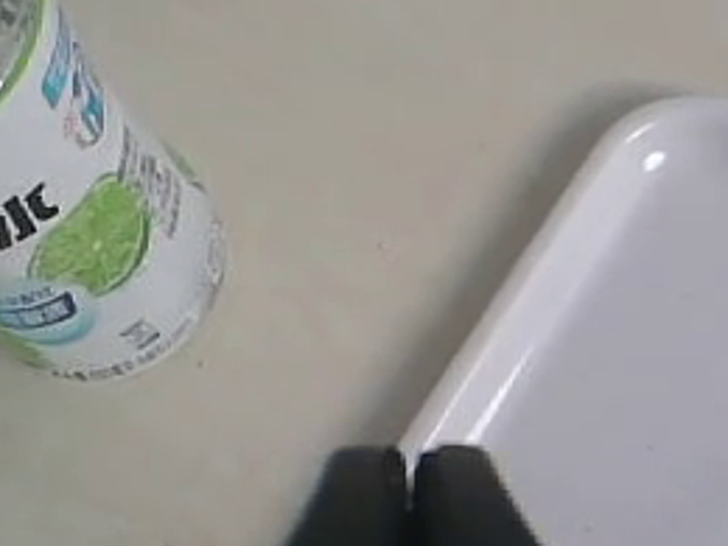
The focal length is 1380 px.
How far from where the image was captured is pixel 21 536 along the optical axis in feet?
1.27

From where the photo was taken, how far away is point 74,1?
45.4cm

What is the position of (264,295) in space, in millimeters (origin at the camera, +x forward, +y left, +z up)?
(401, 29, -6)

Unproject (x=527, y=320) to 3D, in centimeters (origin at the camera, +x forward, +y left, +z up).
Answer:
(37.8, -4.5, -1.3)

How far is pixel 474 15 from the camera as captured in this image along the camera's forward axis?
42.5 centimetres

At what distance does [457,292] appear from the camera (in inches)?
15.39

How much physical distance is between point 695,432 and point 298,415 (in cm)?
10.7

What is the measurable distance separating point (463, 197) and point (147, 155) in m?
0.10

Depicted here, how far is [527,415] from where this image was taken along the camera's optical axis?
1.220 ft

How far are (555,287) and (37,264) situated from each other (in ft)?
0.46

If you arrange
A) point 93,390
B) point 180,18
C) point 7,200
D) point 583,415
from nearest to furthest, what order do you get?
point 7,200 < point 583,415 < point 93,390 < point 180,18

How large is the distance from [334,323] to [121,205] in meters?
0.08

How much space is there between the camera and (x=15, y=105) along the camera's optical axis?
11.08 inches

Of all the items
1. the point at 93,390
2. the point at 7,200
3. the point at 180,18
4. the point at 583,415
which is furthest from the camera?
the point at 180,18

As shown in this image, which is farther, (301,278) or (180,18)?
(180,18)

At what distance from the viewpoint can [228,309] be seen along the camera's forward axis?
0.40 m

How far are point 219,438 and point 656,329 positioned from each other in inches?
4.86

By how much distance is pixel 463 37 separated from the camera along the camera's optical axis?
16.64 inches

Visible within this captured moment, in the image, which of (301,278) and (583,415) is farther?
(301,278)

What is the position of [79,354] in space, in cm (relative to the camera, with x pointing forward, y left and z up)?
(37.2, 7.5, -2.1)

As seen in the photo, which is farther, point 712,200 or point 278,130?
point 278,130

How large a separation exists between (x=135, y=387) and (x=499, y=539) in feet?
1.01

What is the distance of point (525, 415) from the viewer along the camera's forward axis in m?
0.37
